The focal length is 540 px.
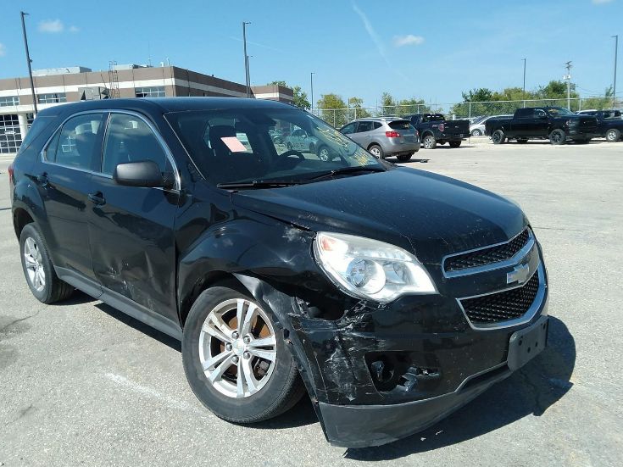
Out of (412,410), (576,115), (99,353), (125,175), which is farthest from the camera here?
(576,115)

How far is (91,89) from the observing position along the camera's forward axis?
15.3 meters

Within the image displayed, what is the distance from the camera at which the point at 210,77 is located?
223 ft

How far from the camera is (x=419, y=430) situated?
2.52 meters

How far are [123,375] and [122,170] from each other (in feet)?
4.58

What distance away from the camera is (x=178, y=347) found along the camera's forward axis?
4028 millimetres

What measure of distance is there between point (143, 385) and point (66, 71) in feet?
231

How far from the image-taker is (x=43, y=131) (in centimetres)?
497

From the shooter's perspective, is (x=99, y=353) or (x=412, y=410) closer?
(x=412, y=410)

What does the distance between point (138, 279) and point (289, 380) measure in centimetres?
144

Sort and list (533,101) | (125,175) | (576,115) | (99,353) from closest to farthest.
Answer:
(125,175)
(99,353)
(576,115)
(533,101)

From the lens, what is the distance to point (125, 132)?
12.7 ft

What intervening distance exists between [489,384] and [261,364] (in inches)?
45.8

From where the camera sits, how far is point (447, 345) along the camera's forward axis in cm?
247

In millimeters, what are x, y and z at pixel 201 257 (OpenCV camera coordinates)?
(-605, 130, 2969)

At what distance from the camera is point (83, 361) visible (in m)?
3.85

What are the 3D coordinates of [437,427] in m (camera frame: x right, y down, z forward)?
(0.68, 1.04, 2.93)

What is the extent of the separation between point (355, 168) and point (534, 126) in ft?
89.3

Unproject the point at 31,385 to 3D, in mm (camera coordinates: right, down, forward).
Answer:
(-1843, 1000, 3521)

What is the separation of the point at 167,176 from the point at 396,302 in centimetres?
167

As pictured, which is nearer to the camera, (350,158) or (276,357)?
(276,357)

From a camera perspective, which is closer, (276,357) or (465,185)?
(276,357)

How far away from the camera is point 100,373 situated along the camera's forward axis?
12.0ft
